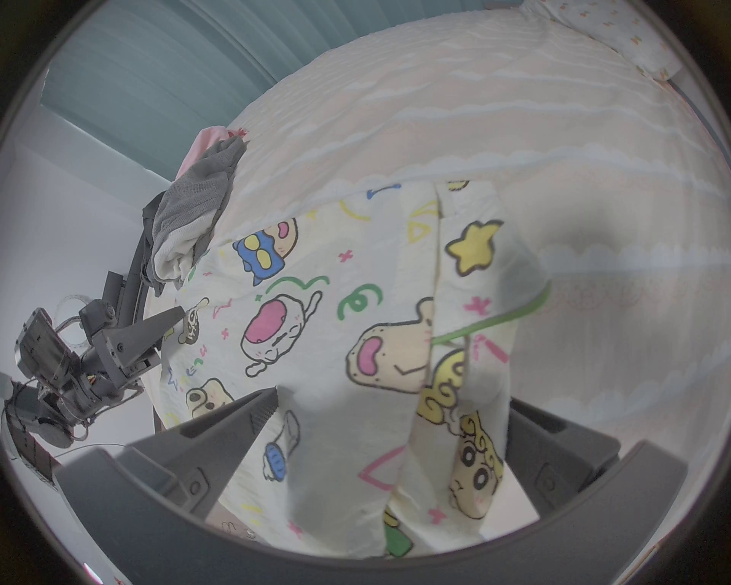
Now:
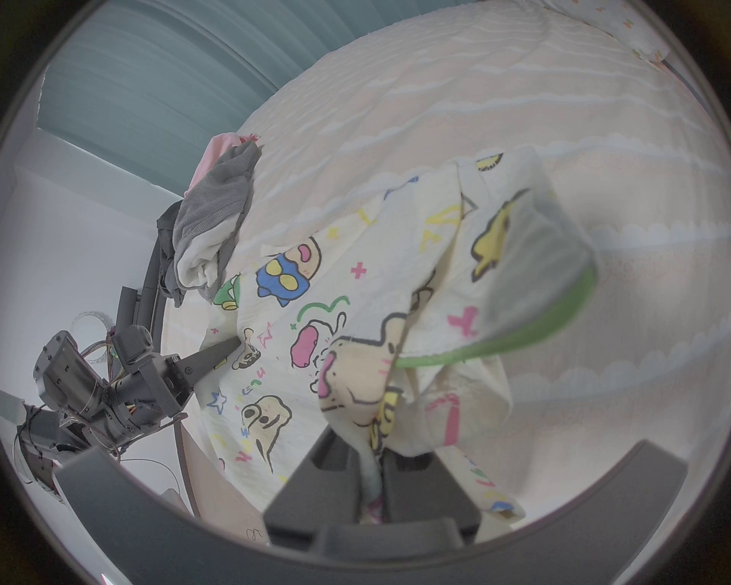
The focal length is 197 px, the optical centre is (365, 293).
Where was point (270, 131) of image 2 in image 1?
[258, 127]
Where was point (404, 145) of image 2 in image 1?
[364, 152]
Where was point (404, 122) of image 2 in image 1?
[370, 128]
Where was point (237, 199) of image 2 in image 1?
[215, 195]
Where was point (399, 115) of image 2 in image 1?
[367, 121]
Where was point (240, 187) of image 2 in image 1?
[220, 183]
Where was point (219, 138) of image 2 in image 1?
[208, 130]
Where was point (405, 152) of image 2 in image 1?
[363, 160]
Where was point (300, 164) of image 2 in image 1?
[274, 165]
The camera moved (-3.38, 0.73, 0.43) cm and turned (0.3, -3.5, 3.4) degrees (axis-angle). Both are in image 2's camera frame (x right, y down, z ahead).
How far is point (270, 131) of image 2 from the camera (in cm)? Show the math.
Match in image 1: (258, 127)
Lens distortion: too large to triangulate
Estimated depth ≈ 40.2 cm
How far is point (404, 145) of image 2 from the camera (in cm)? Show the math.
Match in image 1: (364, 152)
Lens distortion: too large to triangulate
Estimated depth ≈ 14.9 cm
